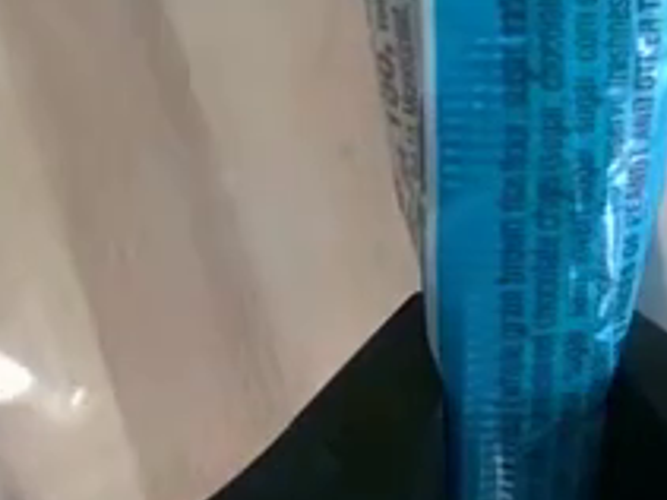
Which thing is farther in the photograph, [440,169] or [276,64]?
[276,64]

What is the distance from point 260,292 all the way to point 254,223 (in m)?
0.01

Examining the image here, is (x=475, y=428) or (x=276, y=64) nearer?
(x=475, y=428)

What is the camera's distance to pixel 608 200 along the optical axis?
0.233 feet

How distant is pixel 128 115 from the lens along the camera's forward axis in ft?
0.62

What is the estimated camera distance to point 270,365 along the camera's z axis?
0.683 ft

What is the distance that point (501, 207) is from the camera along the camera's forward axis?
0.07 meters

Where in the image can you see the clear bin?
[14, 185]

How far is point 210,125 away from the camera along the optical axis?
19.4 cm

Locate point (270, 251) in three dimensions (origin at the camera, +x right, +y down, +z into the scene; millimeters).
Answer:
(-12, 0, 203)

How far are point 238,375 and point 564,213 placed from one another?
0.14 m

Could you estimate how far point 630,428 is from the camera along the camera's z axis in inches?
3.07

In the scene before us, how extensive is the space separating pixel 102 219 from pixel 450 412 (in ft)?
0.41

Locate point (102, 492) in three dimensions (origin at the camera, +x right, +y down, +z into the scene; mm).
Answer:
(-43, 45, 203)

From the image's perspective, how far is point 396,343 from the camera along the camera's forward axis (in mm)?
90

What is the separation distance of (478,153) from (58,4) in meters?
0.13

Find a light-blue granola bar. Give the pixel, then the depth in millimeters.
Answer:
(557, 58), 67 millimeters

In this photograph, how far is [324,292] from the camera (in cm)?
20.9
